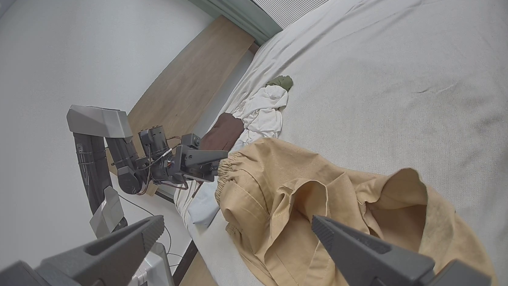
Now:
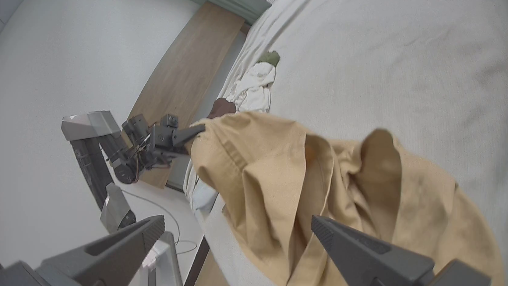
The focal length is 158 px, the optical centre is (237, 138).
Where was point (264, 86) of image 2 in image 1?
[276, 109]
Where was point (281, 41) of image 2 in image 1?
[295, 67]
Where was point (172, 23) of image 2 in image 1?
[185, 31]
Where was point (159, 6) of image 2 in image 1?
[174, 12]
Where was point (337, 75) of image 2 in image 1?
[353, 110]
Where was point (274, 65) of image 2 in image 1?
[287, 89]
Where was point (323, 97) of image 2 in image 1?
[339, 129]
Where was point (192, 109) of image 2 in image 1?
[193, 119]
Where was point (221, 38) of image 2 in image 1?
[230, 54]
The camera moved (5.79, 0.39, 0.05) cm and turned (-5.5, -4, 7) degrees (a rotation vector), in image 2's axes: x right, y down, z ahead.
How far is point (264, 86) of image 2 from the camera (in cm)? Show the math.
Same point in image 1: (276, 109)
Lens distortion: small
With the camera's turn undone = (276, 109) rotated by (5.5, 4, -7) degrees = (284, 87)
Parallax in x = 284 − 264 = 20 px
Pixels from centre = 284 − 237 = 47 px
Depth = (focal length × move right − pixels from centre × move ahead) / parallax = (158 × 5.79 − 47 × 0.05) / 20 = (914.82 − 2.35) / 20 = 912.47 / 20 = 45.6 cm
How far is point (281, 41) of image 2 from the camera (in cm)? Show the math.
Same point in image 1: (295, 67)
Lens distortion: too large to triangulate
Estimated depth ≈ 50.9 cm
